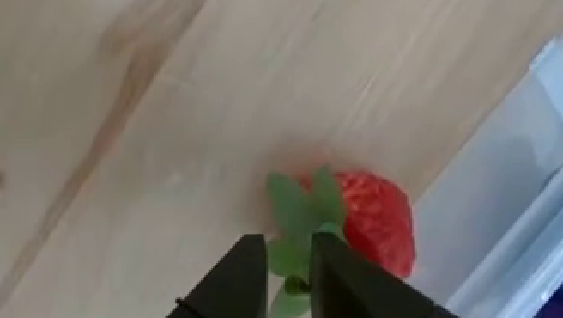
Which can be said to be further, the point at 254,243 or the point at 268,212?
the point at 268,212

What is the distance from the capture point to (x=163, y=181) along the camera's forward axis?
0.124 metres

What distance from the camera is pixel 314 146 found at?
5.56 inches

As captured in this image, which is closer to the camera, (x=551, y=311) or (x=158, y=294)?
(x=158, y=294)

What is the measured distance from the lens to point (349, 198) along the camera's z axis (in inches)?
5.06

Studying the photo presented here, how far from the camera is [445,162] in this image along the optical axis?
0.545ft

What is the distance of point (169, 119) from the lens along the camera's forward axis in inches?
4.70

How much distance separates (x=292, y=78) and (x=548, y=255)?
65 millimetres

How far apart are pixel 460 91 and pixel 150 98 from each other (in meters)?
0.089

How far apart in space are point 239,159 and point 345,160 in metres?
0.031

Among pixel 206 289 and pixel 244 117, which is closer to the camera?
pixel 206 289

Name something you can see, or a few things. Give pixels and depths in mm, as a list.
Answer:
- wooden bench [23, 74]: 101 mm
- small red toy strawberry [364, 220]: 128 mm

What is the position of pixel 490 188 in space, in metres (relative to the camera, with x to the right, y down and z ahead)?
(0.065, 0.009, 0.180)

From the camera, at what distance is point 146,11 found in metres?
0.109

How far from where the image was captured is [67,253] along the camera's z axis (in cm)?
11.9

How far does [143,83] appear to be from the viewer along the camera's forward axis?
11.4 centimetres

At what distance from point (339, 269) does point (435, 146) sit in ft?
0.275

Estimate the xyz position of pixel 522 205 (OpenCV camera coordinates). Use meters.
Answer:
(0.080, 0.015, 0.192)
